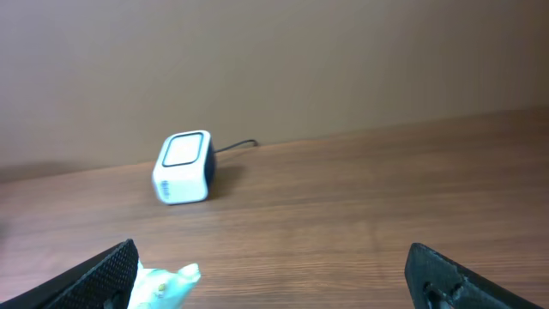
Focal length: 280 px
0.2 metres forward along the gripper axis — would that still leave it short of the scanner?

Yes.

Is the scanner positioned to the left or right of the gripper in this frame?

Left.

